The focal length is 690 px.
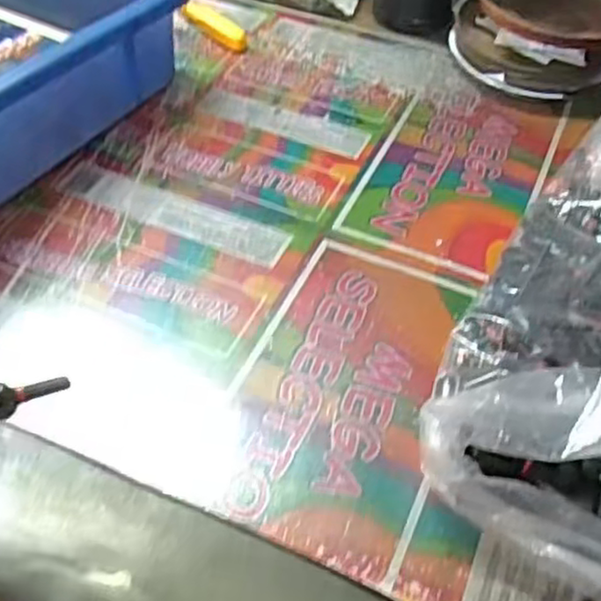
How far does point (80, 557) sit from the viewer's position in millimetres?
285

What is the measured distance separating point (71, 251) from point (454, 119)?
28.1cm

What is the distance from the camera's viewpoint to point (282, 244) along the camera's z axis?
411 mm

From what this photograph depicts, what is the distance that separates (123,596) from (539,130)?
0.403 m

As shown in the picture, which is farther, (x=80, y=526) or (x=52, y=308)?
(x=52, y=308)

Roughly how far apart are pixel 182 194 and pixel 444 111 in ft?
0.672

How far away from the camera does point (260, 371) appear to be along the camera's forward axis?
35.3cm

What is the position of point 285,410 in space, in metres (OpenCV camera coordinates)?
(-0.007, 0.055, 0.338)

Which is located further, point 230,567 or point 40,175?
point 40,175

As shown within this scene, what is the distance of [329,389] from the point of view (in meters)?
0.346

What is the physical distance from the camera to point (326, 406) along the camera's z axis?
0.340 meters

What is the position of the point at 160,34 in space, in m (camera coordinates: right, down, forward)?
(-0.095, -0.179, 0.469)

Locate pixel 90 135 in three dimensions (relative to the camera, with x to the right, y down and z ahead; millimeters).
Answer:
(-140, -109, 460)

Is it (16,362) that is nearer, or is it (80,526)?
(80,526)

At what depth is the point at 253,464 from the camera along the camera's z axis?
0.317 metres

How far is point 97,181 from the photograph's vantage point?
1.448 feet

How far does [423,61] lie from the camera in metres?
0.545

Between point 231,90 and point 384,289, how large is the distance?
0.709 ft

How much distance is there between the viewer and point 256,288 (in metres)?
0.389

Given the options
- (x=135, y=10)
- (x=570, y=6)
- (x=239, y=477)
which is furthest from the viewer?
(x=570, y=6)

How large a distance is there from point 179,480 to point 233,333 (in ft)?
0.291

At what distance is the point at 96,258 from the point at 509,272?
233 millimetres

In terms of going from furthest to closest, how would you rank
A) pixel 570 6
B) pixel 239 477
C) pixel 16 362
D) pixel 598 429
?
pixel 570 6, pixel 16 362, pixel 239 477, pixel 598 429
